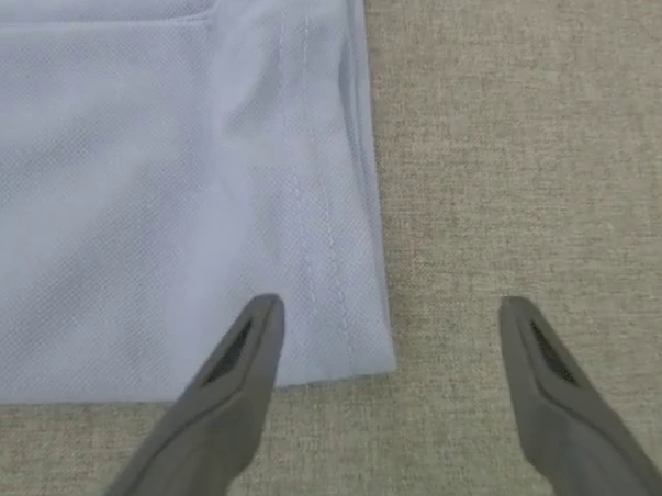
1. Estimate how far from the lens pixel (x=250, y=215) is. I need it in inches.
I'd say 5.7 inches.
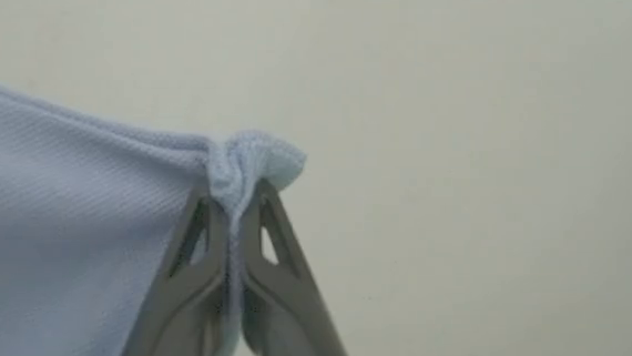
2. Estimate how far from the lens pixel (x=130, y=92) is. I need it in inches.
I'd say 20.6 inches.
